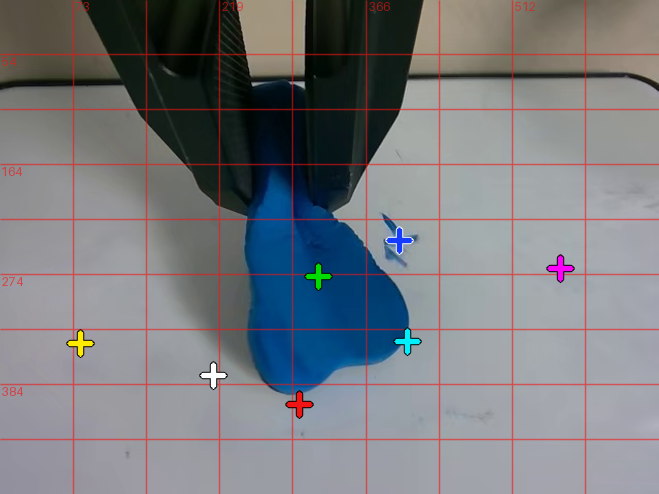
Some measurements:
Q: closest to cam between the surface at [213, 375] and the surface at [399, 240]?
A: surface at [213, 375]
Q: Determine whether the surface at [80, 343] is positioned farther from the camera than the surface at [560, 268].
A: nope
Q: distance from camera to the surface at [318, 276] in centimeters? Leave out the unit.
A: 9.1
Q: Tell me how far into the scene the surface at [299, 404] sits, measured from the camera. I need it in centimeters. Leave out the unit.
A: 9.0
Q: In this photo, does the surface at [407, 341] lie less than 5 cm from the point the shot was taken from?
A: nope
